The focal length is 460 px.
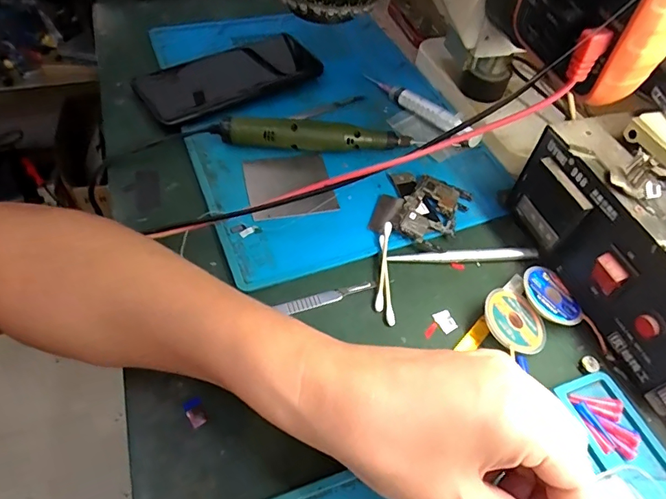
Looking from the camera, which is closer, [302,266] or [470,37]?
[302,266]

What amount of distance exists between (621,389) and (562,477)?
130 millimetres

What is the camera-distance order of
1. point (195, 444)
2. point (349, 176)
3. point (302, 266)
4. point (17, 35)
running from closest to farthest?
point (195, 444) → point (349, 176) → point (302, 266) → point (17, 35)

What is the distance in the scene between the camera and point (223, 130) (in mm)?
383

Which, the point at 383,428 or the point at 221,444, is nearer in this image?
the point at 383,428

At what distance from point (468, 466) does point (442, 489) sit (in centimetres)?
1.4

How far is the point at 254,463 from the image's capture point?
24.4cm

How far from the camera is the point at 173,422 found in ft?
0.826

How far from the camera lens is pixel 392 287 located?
1.048ft

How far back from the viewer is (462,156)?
40.2 cm

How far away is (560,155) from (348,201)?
0.501 feet

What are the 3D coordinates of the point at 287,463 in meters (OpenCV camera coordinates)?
(-0.024, 0.114, 0.244)

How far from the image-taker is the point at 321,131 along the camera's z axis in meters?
0.386

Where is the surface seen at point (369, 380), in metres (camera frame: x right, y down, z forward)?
(0.015, 0.054, 0.190)

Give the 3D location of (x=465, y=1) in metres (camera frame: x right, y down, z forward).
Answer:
(0.096, -0.180, 0.335)

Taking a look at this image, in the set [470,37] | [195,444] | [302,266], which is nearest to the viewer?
[195,444]

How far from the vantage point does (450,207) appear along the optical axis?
1.187 ft

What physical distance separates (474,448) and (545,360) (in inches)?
5.48

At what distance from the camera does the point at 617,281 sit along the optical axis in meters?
0.270

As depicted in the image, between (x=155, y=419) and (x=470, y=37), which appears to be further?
(x=470, y=37)

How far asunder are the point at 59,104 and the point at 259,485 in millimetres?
1230

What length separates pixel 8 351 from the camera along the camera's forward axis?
3.232 ft
